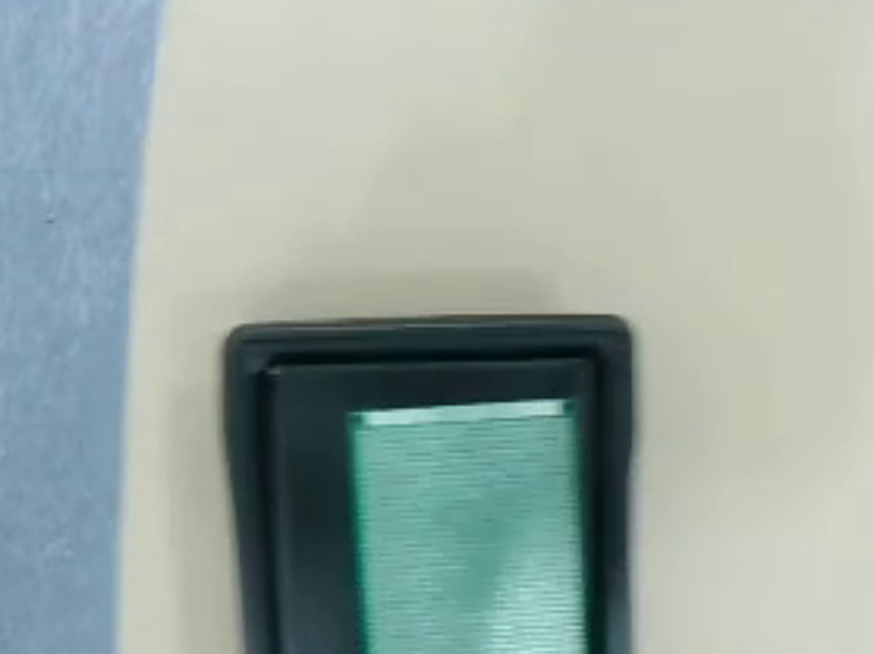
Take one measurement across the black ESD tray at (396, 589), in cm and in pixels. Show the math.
Actual span ≈ 13.1 cm
Edges: (240, 589), (627, 589)
Apparent span = 627 - 240 = 387 px
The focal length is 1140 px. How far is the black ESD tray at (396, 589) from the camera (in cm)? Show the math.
Depth = focal length × actual span / apparent span = 1140 × 13.1 / 387 = 38.6 cm
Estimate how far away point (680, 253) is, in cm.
40.6
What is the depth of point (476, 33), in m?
0.391
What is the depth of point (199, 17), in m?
0.382
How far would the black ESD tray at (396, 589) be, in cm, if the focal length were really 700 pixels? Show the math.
Depth = focal length × actual span / apparent span = 700 × 13.1 / 387 = 23.7 cm
